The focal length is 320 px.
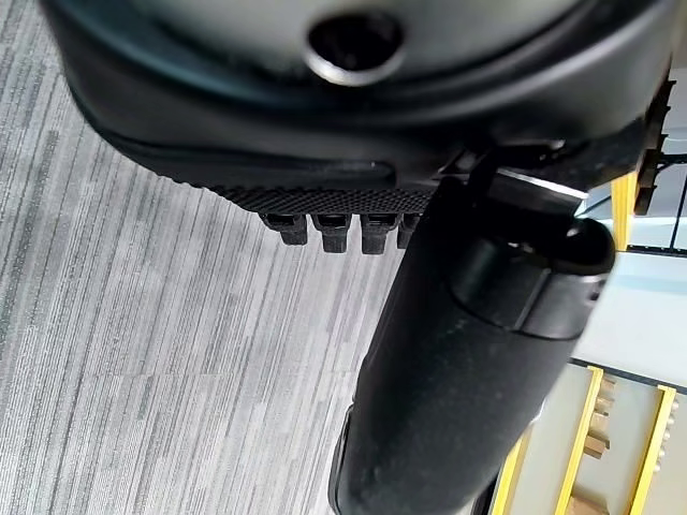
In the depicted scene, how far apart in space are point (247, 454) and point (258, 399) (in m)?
0.149

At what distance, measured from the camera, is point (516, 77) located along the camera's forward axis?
4.3 centimetres

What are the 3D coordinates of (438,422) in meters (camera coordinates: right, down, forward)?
(0.017, 0.032, 0.070)

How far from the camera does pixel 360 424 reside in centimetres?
8.5

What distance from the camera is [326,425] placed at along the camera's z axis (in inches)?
42.11

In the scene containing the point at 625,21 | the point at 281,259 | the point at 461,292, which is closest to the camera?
the point at 625,21

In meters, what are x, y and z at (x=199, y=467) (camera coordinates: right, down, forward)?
(-0.364, 0.440, 0.738)

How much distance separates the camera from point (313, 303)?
897 millimetres

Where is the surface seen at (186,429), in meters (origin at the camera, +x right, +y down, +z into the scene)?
(-0.368, 0.333, 0.691)

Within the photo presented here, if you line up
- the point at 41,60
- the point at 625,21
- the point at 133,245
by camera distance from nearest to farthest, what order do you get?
1. the point at 625,21
2. the point at 41,60
3. the point at 133,245

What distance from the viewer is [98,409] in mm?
552

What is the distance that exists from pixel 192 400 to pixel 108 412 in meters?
0.150

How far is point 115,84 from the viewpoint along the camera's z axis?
0.046m

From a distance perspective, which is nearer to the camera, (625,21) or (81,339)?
(625,21)

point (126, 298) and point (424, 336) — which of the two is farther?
point (126, 298)

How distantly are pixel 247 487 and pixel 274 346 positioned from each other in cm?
38.9

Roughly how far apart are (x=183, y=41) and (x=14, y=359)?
643 mm

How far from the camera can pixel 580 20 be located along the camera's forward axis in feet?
0.130

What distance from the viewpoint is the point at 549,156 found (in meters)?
0.058

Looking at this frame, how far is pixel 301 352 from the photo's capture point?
901 mm

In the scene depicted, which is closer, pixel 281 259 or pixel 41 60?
pixel 41 60

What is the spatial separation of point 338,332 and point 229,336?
37.0 centimetres

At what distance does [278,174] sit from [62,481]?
30.08 inches
